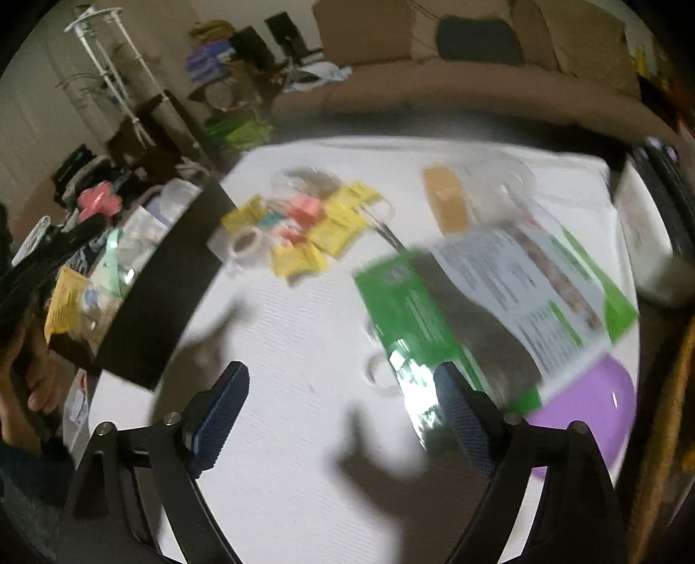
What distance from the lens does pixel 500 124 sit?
65.8 centimetres

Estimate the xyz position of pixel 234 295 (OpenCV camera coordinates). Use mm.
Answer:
(-154, 11, 370)

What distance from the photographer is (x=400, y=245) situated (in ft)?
1.060

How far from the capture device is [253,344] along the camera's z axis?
31.3 centimetres

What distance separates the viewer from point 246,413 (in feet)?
0.871

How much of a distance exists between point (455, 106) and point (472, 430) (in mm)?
968

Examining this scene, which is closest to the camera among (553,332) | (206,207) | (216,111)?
(553,332)

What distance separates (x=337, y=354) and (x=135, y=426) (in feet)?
1.223

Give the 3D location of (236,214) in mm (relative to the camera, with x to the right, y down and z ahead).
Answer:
(-166, -118, 394)

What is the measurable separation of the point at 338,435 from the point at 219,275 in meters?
0.312

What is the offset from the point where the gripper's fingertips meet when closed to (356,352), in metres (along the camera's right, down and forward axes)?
(0.015, 0.028, 0.138)

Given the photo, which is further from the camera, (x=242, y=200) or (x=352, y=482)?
(x=242, y=200)

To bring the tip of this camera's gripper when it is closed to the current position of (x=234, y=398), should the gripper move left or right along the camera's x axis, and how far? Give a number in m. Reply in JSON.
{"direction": "left", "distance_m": 0.044}

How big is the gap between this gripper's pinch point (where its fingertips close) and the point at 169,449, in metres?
0.090

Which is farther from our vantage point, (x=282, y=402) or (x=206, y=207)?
(x=206, y=207)

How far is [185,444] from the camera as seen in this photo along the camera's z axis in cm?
6.3

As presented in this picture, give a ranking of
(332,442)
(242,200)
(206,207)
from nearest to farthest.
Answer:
(332,442)
(206,207)
(242,200)

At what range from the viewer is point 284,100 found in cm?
97.2

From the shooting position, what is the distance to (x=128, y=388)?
35.0 centimetres

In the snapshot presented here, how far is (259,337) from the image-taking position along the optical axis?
316mm

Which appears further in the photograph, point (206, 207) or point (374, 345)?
point (206, 207)

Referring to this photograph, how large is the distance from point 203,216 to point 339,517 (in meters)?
0.424

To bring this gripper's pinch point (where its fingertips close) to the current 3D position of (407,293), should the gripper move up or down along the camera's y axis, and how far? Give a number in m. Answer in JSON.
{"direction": "up", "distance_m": 0.032}

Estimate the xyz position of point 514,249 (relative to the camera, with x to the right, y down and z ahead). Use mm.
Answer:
(188, -42, 244)

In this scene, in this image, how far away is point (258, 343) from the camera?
0.311 metres

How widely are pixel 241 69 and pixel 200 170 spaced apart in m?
0.845

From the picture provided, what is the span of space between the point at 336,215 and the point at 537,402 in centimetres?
33.2
